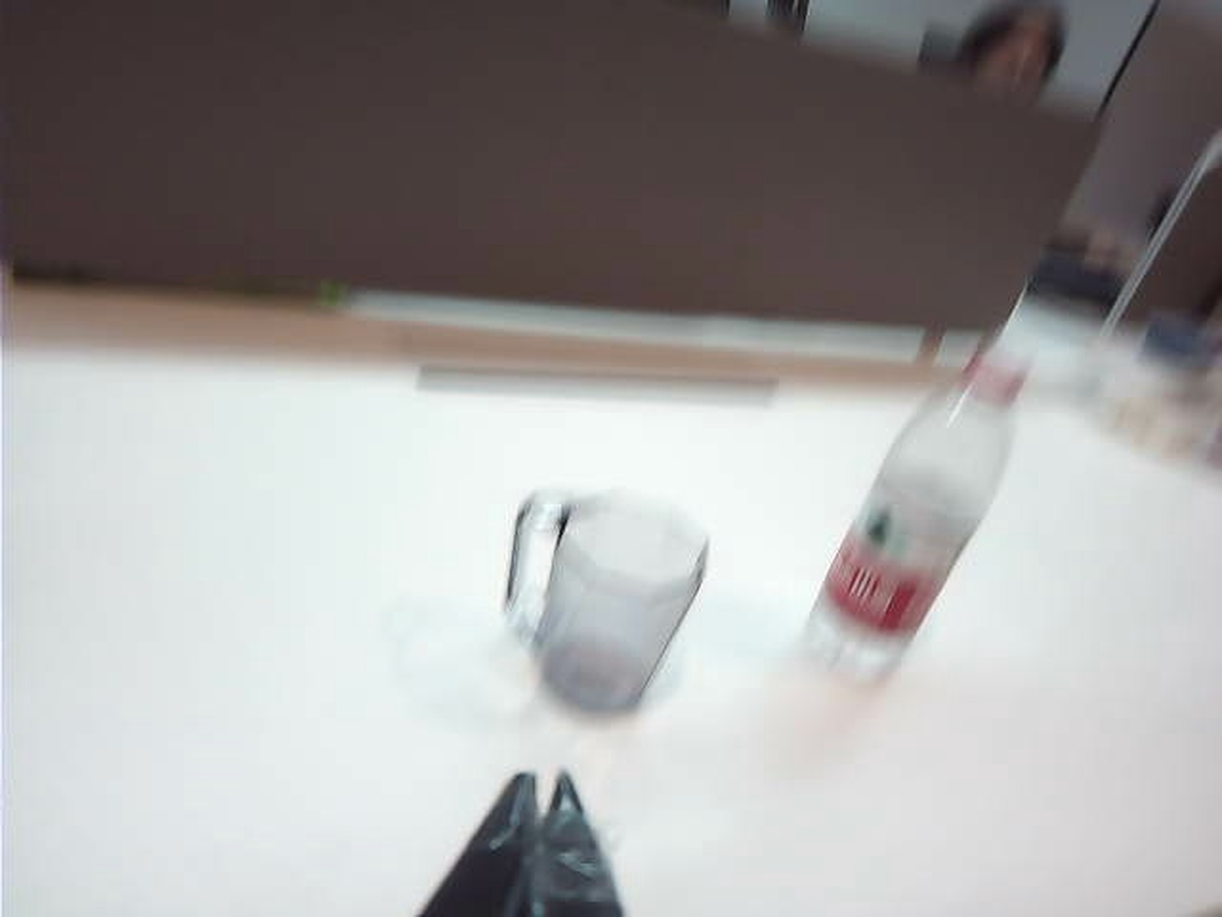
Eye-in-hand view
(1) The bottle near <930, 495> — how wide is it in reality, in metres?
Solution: 0.060 metres
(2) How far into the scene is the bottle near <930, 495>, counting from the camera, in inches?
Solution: 19.2 inches
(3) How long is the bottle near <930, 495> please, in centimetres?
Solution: 22.1 centimetres
